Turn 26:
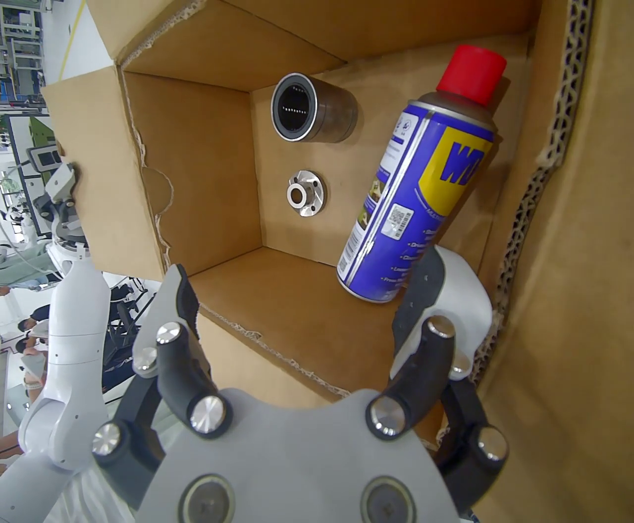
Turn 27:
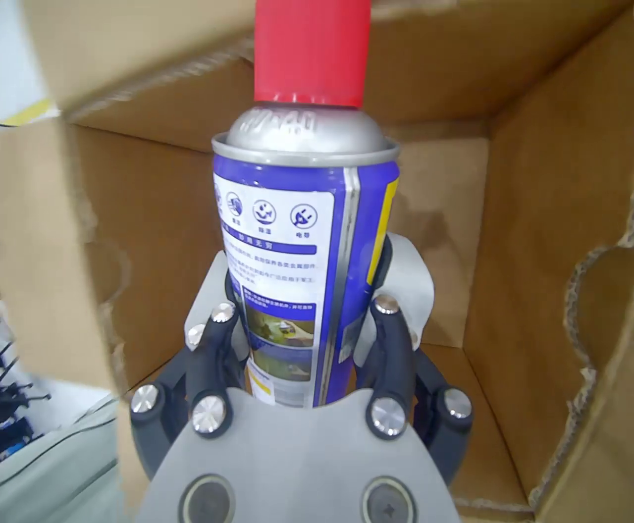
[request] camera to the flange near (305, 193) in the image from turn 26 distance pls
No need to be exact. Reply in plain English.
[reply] 235 mm, roughly.
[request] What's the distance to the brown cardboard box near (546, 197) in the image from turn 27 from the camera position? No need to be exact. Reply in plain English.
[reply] The camera is 111 mm from the brown cardboard box near (546, 197) in the image from turn 27.
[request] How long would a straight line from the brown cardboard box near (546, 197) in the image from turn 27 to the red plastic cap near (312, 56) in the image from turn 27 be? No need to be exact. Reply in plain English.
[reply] 135 mm
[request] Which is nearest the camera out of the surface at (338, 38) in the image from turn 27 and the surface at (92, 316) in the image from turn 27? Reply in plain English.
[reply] The surface at (338, 38) in the image from turn 27 is the nearer one.
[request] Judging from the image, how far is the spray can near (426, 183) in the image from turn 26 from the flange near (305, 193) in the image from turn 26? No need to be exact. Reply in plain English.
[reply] 125 mm or so.
